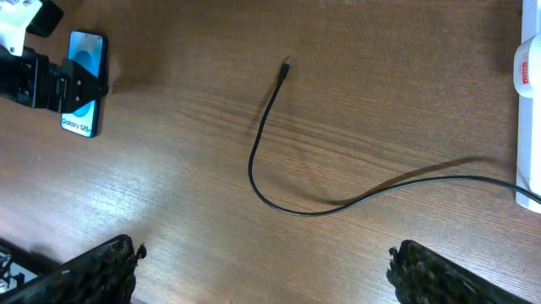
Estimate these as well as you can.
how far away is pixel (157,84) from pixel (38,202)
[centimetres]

Roughly 34.4 centimetres.

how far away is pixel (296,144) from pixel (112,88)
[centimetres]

Roughly 30.2 centimetres.

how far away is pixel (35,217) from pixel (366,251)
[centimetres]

Roughly 58.0 centimetres.

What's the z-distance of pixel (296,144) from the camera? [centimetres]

That's 32.9 centimetres.

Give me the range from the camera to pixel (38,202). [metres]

Pixel (38,202) sits about 0.500 metres away.

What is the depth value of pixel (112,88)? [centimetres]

About 42.0 centimetres.

